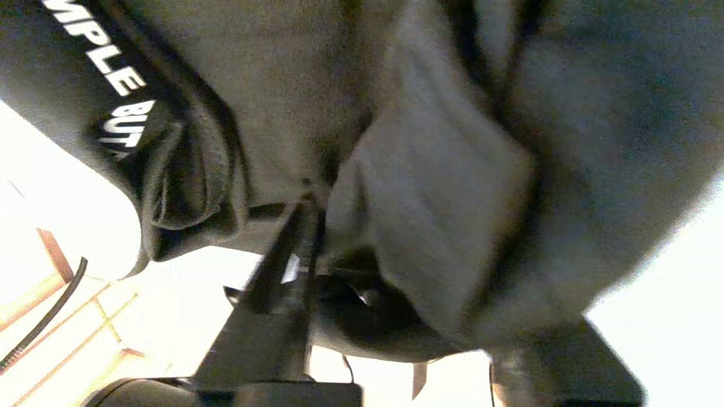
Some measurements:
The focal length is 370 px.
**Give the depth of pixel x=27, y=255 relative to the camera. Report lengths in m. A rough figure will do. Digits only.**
1.3

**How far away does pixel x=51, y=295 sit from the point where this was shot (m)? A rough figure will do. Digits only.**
1.4

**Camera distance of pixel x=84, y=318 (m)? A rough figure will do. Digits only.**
1.4

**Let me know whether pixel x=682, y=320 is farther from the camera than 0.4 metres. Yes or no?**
No.

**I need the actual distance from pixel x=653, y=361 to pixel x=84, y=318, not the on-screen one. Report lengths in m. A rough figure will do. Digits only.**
1.7

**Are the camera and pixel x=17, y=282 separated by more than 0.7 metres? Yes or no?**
Yes.

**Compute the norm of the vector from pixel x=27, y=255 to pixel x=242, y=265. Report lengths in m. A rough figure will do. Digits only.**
1.6

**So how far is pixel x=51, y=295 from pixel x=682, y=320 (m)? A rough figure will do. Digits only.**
1.9

